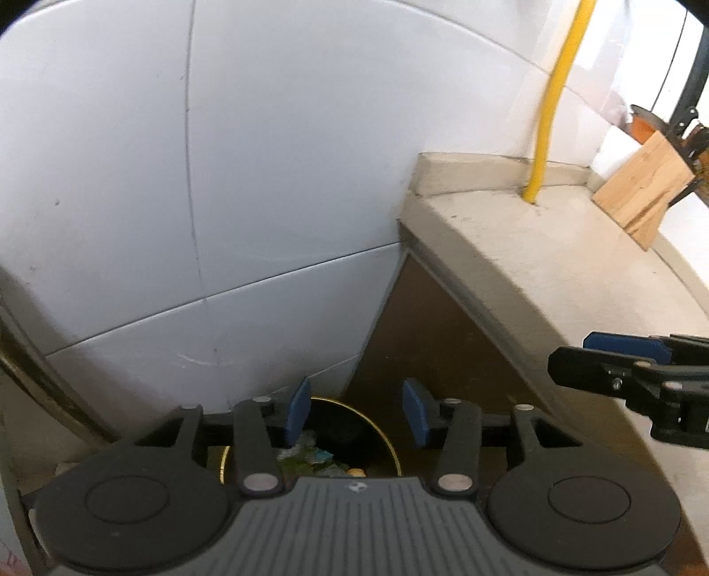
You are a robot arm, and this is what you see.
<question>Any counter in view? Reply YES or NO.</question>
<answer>YES</answer>
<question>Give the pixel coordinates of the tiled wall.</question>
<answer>(222, 177)</answer>
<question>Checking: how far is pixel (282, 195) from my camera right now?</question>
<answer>Approx. 23.4 centimetres</answer>
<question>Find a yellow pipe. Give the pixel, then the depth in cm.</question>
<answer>(552, 111), 29.7 centimetres</answer>
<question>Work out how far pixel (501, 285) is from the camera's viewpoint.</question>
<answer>Approx. 25.5 centimetres</answer>
